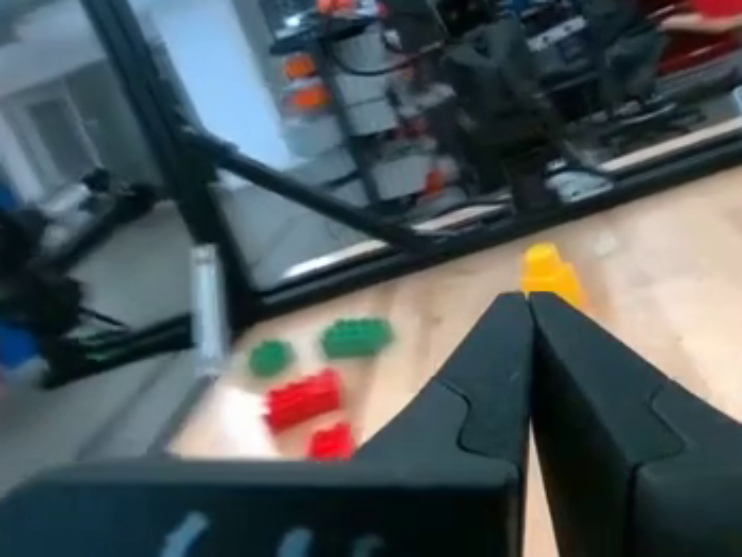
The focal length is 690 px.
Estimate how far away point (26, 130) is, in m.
4.178
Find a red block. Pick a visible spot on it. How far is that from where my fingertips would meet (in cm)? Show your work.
Where the fingertips would meet: pixel (519, 319), depth ≈ 10.9 cm
Red block: pixel (305, 400), depth ≈ 53.1 cm
Ahead = object depth - fingertip depth = 53.1 - 10.9 = 42.2 cm
Right of the fingertips ≈ -12.5 cm
Down from the fingertips ≈ 13.5 cm
Straight-line distance = √(ahead² + right² + down²) = √(42.2² + (-12.5)² + 13.5²) = 46.0 cm
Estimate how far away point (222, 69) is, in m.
4.478
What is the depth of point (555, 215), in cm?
75.3
